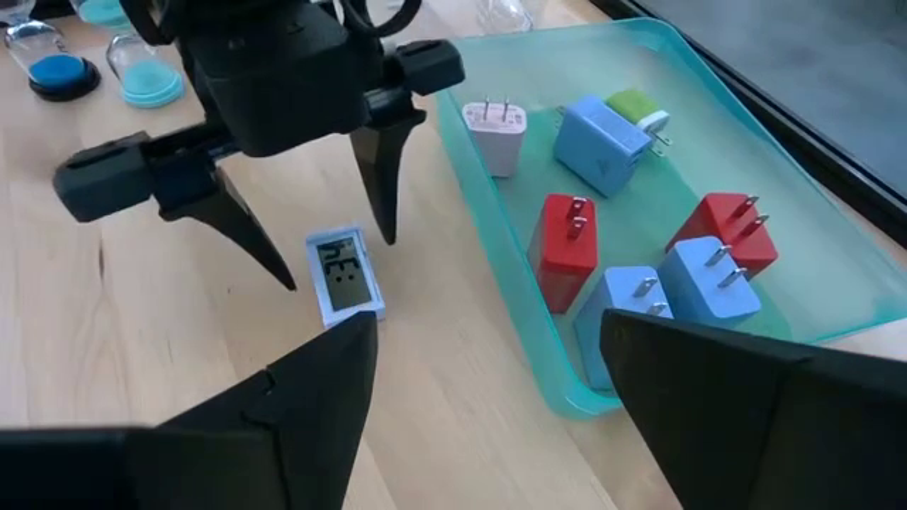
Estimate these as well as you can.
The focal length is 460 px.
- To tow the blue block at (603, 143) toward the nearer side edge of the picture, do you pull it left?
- No.
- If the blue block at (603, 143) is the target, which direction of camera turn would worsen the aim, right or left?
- Left.
